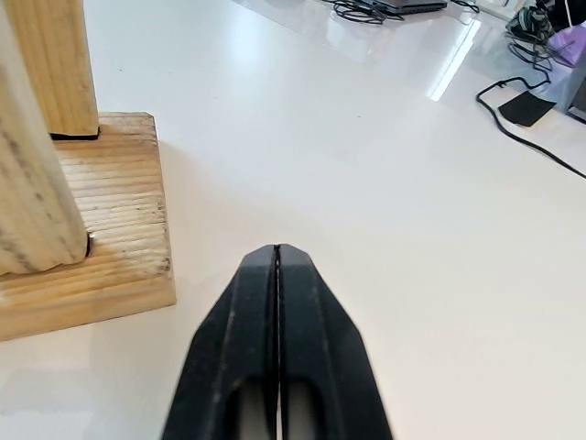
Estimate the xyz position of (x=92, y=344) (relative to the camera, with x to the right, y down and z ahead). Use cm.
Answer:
(-7.5, 4.2, 10.8)

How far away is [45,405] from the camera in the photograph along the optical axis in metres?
0.094

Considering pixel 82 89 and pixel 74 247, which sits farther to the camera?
pixel 82 89

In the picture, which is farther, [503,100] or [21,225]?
[503,100]

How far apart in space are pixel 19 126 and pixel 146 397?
3.69 inches

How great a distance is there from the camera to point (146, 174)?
144 mm

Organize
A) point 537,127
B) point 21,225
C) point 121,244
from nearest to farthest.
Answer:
point 21,225
point 121,244
point 537,127

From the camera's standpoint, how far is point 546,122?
356 millimetres

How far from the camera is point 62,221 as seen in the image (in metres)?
0.095

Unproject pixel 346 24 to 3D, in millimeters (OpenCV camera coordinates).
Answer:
(95, -335, 442)

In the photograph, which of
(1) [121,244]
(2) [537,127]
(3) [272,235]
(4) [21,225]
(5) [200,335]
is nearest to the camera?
(5) [200,335]

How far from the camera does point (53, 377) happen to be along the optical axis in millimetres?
100

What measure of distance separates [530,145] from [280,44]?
0.305m

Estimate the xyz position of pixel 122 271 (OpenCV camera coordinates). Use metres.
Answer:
(-0.065, 0.014, 0.111)

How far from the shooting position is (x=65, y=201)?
0.092 metres

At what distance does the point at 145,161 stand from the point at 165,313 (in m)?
0.081

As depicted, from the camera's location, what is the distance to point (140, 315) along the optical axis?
4.65 inches

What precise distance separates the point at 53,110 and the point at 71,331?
115mm

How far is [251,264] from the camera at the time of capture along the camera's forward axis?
8.4 cm

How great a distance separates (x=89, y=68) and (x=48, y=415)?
0.157 m

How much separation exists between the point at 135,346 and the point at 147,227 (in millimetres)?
49

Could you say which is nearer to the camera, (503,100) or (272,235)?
(272,235)

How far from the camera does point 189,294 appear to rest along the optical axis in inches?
5.04
